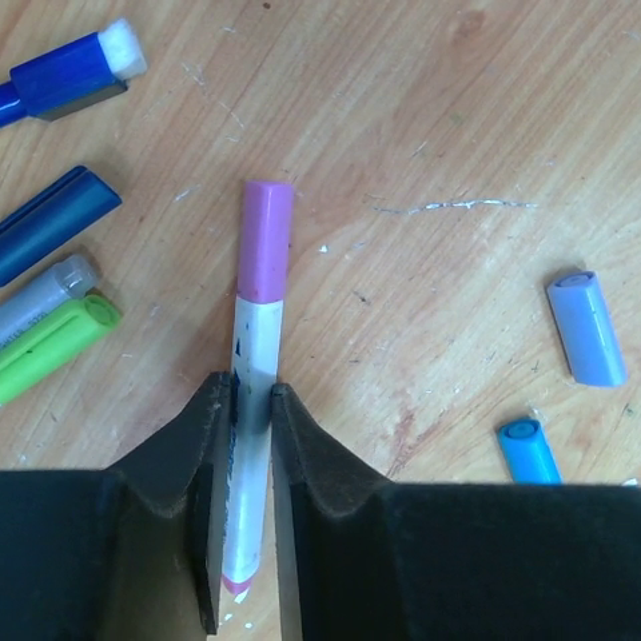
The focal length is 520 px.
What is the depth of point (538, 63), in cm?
12.8
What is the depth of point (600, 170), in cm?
13.5
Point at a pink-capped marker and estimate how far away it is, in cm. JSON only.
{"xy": [267, 200], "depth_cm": 12.8}
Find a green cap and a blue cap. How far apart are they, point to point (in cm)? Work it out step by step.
Green cap: at (83, 321), depth: about 13.6 cm
Blue cap: at (576, 299), depth: about 13.4 cm
Difference across the image: about 12.8 cm
Depth difference = 13.6 - 13.4 = 0.2 cm
Straight-line distance = sqrt(difference across the image^2 + depth difference^2) = sqrt(12.8^2 + 0.2^2) = 12.8 cm
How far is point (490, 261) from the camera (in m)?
0.142
